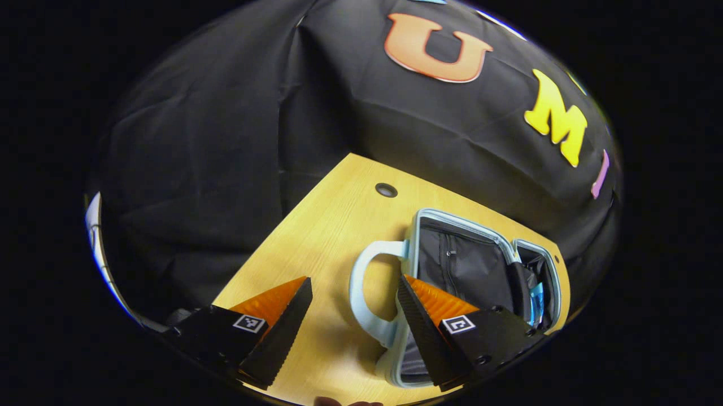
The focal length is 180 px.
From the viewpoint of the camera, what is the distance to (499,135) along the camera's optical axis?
33.7 centimetres

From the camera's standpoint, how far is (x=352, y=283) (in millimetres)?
157

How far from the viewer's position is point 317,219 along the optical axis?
26.1 centimetres

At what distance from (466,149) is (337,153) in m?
0.37

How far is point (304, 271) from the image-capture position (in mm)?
190

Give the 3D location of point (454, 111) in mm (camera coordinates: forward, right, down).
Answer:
(344, 236, -266)

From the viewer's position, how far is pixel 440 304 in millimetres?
92

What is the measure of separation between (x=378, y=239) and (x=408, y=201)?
15.0 cm

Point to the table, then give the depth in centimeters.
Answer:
(327, 237), 24.3 centimeters

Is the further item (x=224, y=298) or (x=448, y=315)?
(x=224, y=298)

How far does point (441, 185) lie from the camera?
486mm

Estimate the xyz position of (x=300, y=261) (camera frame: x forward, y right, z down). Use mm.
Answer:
(199, -72, 77)

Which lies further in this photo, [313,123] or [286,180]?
[286,180]

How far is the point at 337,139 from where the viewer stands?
0.47m

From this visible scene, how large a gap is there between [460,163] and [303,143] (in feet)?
1.48

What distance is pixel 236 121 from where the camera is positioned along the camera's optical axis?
0.32 metres

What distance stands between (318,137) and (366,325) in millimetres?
497

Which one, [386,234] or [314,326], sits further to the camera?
[386,234]
